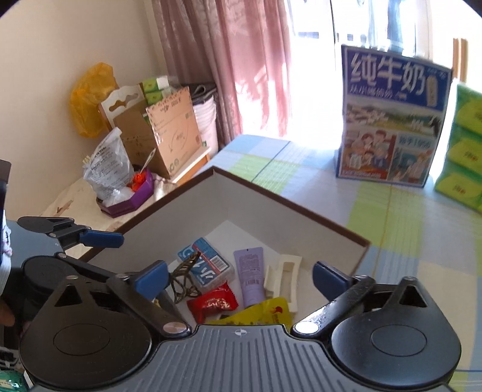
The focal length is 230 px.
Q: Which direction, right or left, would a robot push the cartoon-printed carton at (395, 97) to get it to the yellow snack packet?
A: left
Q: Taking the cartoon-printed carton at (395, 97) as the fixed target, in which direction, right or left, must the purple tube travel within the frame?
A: right
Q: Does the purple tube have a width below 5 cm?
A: yep
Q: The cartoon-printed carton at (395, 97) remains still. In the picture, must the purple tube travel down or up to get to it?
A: up
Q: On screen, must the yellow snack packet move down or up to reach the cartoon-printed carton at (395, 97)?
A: up
